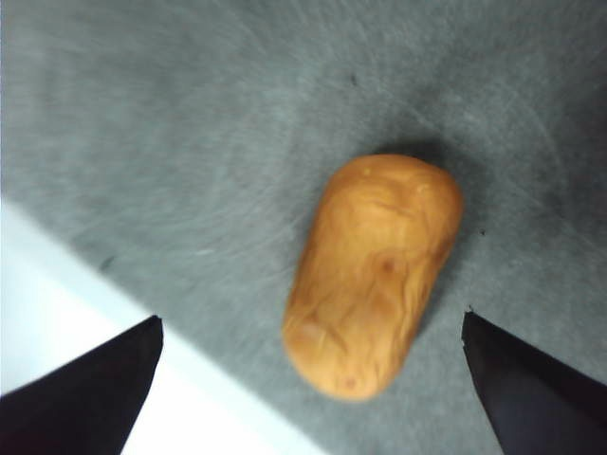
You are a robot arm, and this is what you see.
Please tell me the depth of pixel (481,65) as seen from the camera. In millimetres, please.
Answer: I'd say 160 millimetres.
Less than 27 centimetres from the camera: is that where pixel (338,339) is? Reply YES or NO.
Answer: YES
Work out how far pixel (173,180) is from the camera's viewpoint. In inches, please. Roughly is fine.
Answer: Its depth is about 8 inches.
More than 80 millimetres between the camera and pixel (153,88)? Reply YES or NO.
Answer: YES
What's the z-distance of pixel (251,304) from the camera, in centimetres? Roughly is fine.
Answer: It's 20 centimetres away.
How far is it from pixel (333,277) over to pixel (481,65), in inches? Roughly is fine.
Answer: They're about 4 inches apart.
